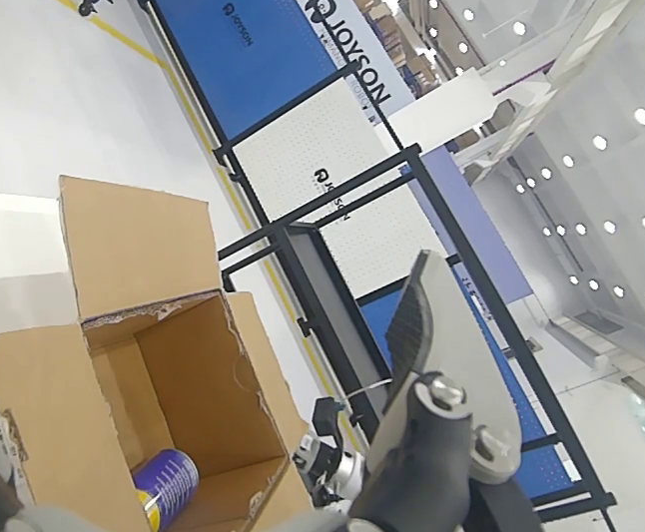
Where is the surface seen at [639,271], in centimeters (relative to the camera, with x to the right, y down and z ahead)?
(348.3, 5.2, 632.2)

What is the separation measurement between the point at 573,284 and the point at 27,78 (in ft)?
20.687

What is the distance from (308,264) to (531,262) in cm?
578.4

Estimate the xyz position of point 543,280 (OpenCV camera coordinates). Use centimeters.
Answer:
(254.5, 16.3, 648.6)

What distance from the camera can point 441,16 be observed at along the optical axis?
5634mm

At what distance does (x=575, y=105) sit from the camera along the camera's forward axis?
5.745 m

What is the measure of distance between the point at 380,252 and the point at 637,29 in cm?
327.5

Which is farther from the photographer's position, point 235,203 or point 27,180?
point 235,203

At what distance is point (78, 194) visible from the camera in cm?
36.1

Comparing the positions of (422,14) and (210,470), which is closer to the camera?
(210,470)

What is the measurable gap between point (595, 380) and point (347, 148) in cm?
412.7

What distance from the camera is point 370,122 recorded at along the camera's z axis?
3.254 m

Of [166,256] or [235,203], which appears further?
[235,203]

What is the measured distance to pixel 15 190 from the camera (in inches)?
55.14

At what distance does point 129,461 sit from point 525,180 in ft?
21.291

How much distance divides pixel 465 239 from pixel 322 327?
0.358 m

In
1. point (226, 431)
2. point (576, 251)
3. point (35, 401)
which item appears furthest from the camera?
point (576, 251)

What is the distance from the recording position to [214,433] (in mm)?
638

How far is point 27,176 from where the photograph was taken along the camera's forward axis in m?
1.485

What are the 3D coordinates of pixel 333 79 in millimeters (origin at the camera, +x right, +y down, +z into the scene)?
(87, -1254, 3286)

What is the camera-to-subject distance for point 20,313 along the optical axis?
1.575ft

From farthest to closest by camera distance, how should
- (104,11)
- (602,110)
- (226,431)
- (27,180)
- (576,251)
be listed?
(576,251)
(602,110)
(104,11)
(27,180)
(226,431)

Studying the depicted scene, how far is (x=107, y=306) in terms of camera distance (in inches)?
14.93
